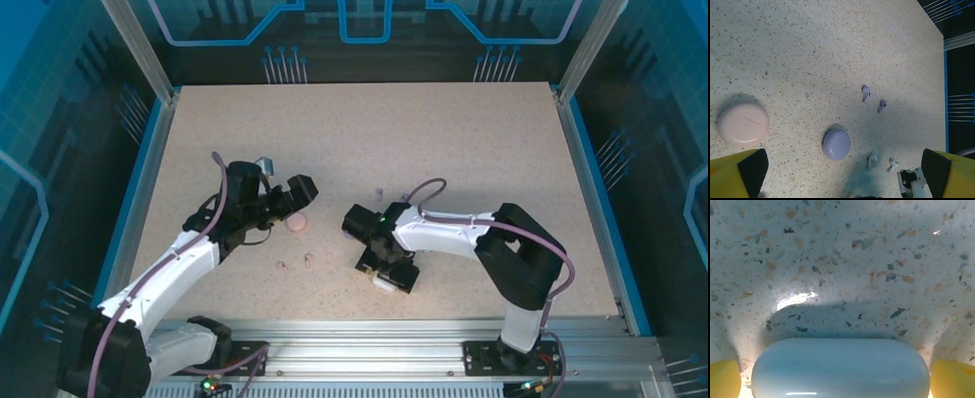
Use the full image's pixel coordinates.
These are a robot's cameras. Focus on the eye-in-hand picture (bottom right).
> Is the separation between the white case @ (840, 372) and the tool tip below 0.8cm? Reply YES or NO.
NO.
